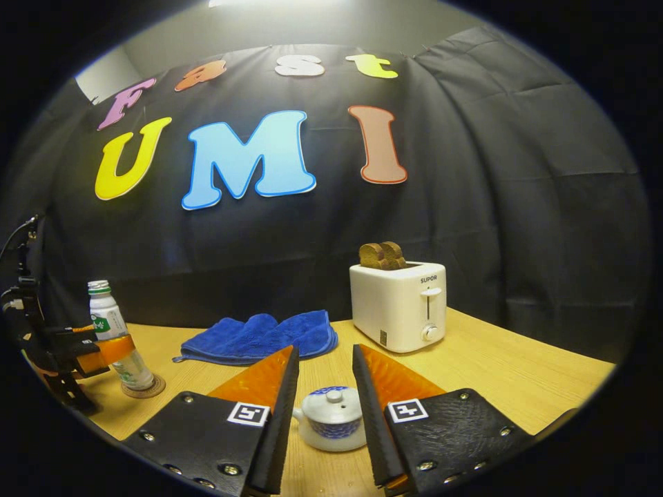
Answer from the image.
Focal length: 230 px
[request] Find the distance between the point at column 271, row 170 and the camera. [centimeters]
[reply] About 52.3 cm
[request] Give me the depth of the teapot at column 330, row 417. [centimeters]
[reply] About 12.8 cm
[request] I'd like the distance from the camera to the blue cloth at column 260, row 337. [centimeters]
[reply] About 37.4 cm
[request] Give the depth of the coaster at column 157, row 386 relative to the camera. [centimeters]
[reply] About 19.3 cm
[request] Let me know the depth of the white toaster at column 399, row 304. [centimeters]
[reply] About 32.5 cm
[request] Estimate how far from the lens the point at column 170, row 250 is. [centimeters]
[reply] About 47.3 cm
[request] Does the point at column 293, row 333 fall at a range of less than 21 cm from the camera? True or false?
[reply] False
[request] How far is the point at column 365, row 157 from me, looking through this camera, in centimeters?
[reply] About 57.4 cm
